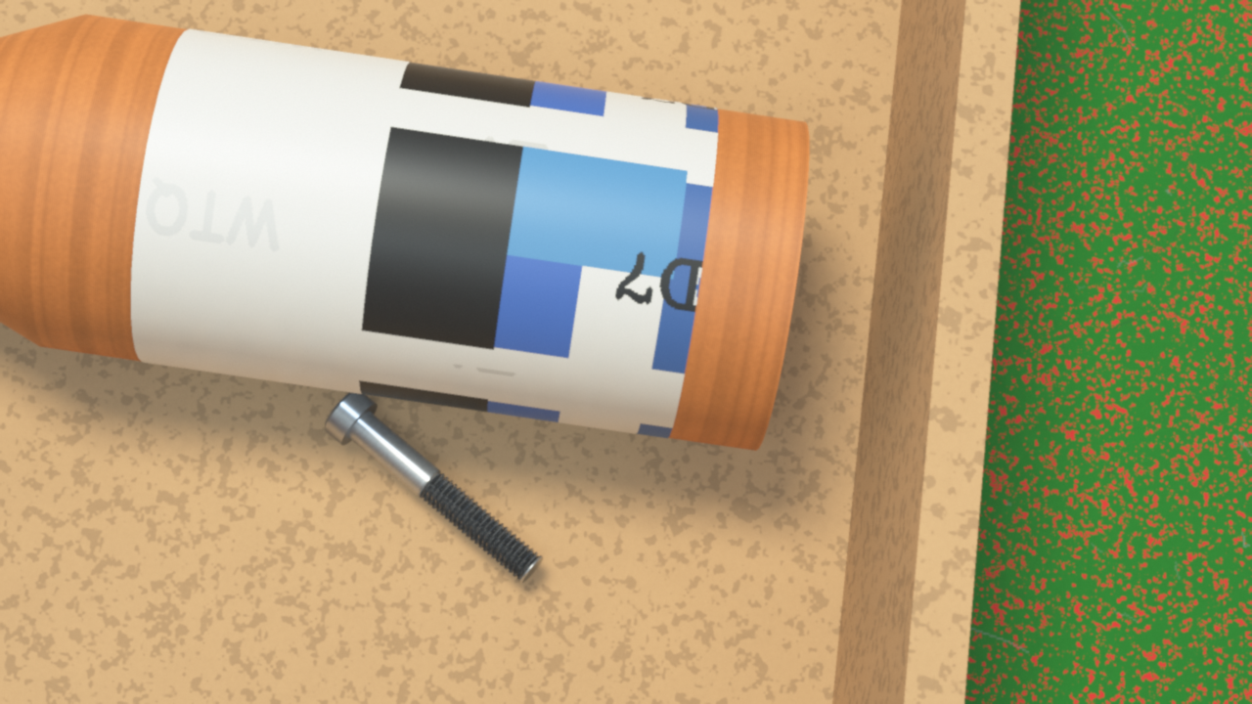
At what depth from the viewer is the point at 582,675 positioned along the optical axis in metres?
0.41

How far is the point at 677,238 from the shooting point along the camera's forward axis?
1.247 feet

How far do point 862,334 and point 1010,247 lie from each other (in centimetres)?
3.5

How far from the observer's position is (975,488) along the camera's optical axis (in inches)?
13.89

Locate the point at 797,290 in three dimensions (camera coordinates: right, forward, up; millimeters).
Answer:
(31, 439, 11)

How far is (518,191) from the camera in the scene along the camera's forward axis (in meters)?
0.38

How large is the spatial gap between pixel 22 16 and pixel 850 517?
176 millimetres

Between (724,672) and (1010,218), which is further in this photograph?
(1010,218)

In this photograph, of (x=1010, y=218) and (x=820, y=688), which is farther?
(x=1010, y=218)

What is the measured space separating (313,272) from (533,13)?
3.72 inches

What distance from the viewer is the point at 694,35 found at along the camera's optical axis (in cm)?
45.4

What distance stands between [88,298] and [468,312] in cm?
6.0

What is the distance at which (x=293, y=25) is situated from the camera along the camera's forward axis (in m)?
0.45

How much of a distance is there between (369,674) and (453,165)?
0.09 m

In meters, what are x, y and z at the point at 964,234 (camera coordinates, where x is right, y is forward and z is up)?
(0.051, 0.366, 0.018)

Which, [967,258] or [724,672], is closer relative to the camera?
[967,258]

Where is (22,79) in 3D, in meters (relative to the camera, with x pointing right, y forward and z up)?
(-0.095, 0.383, 0.043)

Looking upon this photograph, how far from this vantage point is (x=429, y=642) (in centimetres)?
41.2

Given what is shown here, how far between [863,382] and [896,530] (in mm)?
66

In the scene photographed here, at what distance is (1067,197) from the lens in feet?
1.48

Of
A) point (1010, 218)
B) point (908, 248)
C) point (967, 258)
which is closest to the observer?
point (967, 258)

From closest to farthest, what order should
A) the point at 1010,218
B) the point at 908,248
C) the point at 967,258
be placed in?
the point at 967,258
the point at 908,248
the point at 1010,218

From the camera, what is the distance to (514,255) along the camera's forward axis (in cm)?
37.9
